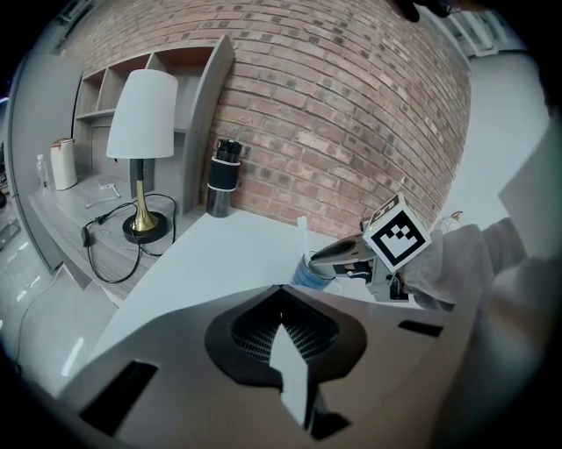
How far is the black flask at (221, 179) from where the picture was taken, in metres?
Maybe 0.364 m.
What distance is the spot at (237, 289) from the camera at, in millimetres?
I'd estimate 248 mm.
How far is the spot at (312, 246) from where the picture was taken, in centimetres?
49.7 cm, roughly.
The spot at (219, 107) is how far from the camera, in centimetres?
35.1 cm.
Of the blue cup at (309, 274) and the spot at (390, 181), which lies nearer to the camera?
Going with the blue cup at (309, 274).
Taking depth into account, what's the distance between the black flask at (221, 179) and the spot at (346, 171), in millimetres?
About 453 mm apart.
